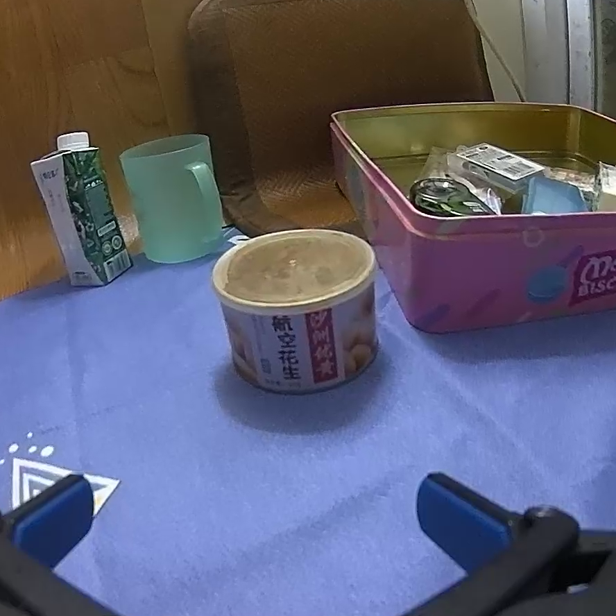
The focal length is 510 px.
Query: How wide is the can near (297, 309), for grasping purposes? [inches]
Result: 2.9 in
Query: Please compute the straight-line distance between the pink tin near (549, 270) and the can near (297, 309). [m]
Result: 0.146 m
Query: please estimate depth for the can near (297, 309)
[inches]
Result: 9.0 in
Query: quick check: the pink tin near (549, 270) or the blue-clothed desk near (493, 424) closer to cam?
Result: The blue-clothed desk
